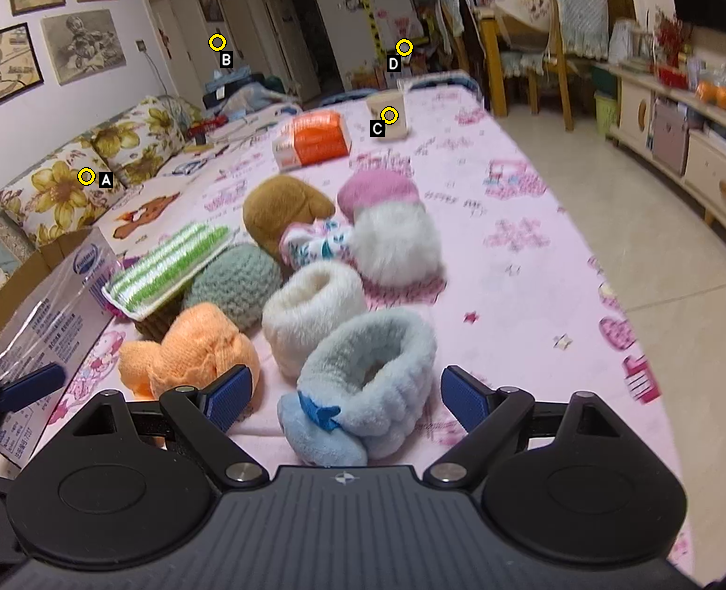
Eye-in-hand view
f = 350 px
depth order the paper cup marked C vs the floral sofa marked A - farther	the floral sofa
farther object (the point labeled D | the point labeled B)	the point labeled D
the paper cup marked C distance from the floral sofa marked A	1.15 m
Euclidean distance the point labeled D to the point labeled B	1.83 m
